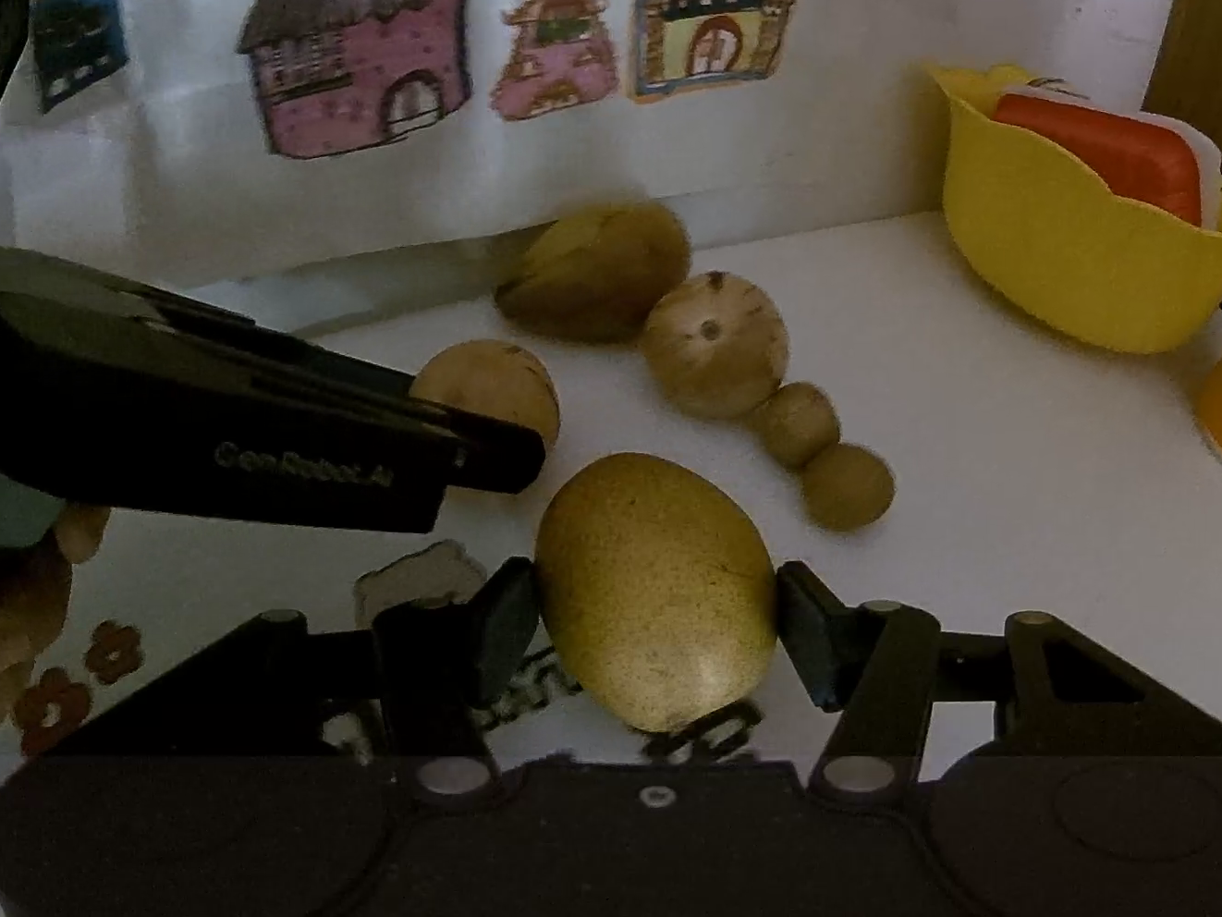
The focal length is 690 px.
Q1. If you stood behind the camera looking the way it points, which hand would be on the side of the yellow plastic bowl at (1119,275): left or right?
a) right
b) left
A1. a

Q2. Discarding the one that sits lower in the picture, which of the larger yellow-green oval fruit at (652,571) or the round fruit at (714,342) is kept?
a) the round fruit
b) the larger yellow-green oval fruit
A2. a

